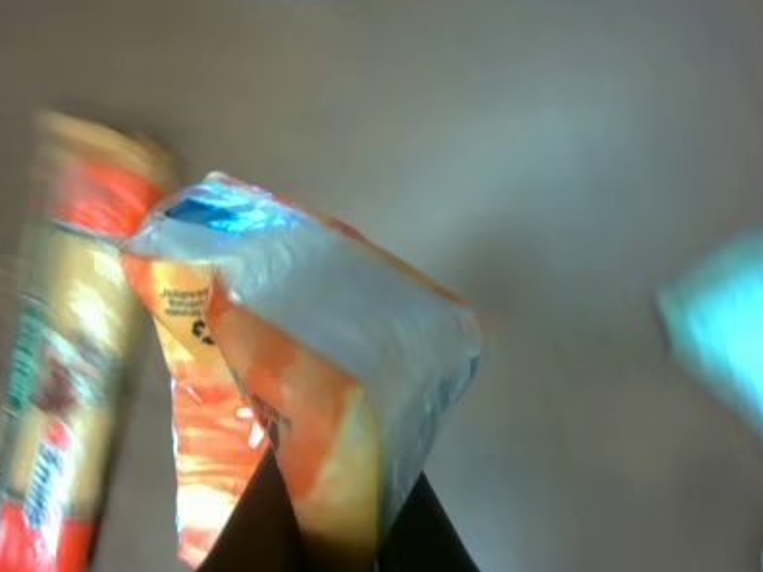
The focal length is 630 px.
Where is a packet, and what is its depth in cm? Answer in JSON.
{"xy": [101, 172], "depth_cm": 40.3}
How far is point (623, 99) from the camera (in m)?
0.365
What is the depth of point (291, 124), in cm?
40.9
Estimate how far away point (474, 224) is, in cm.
38.1
